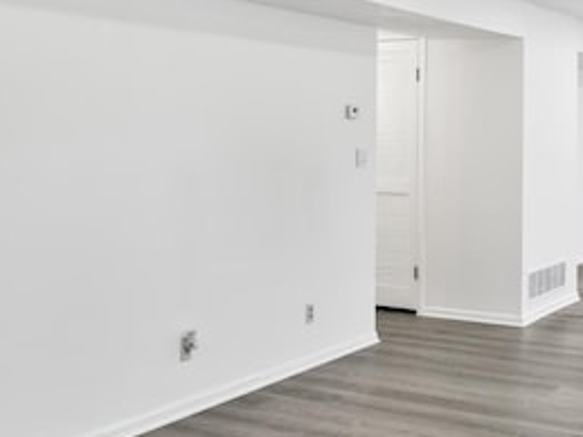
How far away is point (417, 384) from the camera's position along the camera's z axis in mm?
5046

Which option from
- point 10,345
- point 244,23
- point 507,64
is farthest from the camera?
point 507,64

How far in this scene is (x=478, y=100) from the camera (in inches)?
256

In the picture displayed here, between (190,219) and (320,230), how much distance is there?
3.62ft

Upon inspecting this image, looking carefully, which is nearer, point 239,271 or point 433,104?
point 239,271

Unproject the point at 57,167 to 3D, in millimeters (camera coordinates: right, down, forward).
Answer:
(-965, -223, 3991)

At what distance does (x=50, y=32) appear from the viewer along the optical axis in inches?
154

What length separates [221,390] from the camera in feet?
16.0

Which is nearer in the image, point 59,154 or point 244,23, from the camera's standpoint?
point 59,154

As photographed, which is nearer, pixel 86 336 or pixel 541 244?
pixel 86 336

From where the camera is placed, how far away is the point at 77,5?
157 inches

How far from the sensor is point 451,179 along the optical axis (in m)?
6.72

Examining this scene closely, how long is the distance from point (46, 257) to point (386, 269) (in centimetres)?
364

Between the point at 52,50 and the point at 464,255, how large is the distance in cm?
374

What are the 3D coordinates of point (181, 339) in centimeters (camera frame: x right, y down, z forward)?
(-52, 58, 463)

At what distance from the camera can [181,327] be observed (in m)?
4.63

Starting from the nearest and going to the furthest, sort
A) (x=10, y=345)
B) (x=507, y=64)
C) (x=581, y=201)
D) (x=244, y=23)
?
1. (x=10, y=345)
2. (x=244, y=23)
3. (x=507, y=64)
4. (x=581, y=201)

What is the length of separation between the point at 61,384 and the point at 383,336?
8.80 feet

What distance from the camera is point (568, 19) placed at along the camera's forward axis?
6939 millimetres

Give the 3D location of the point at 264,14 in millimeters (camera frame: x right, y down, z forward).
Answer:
(-145, -1118, 4930)

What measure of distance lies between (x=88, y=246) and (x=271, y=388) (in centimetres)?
145

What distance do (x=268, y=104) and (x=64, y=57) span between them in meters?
1.35

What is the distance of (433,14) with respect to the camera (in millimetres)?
5190
